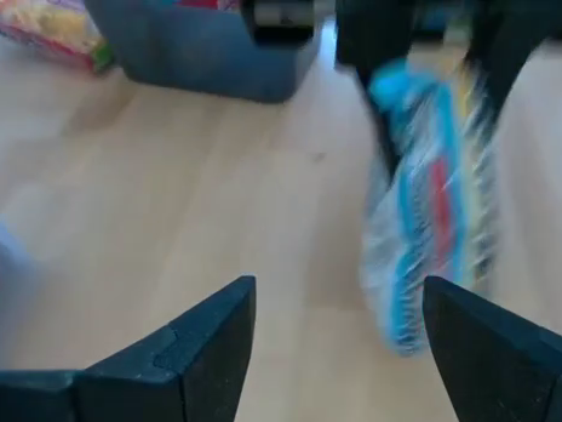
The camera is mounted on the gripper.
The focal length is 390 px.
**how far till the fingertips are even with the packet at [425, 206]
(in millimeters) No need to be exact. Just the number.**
40

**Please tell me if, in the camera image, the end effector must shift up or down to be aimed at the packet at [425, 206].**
up

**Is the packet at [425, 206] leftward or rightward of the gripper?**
right

